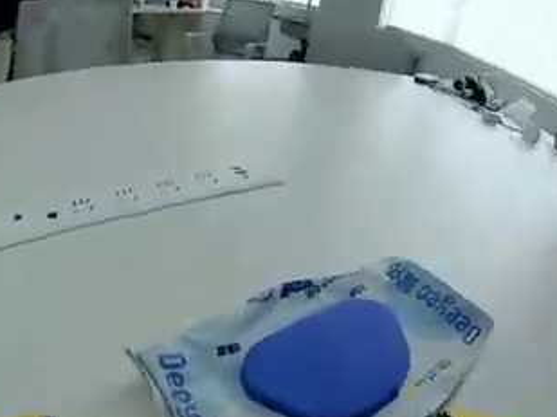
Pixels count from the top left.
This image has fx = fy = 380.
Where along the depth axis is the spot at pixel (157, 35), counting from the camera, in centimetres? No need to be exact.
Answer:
Close to 317 centimetres.
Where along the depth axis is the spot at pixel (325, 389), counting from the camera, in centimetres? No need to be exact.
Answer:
Close to 19 centimetres.
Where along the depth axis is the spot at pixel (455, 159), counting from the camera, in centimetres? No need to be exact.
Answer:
Close to 61 centimetres.
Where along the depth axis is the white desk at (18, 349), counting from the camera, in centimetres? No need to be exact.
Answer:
Close to 18 centimetres.
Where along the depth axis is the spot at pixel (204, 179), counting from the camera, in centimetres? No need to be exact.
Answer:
Close to 38 centimetres.
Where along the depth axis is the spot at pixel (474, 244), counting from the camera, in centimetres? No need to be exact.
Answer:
Close to 38 centimetres.
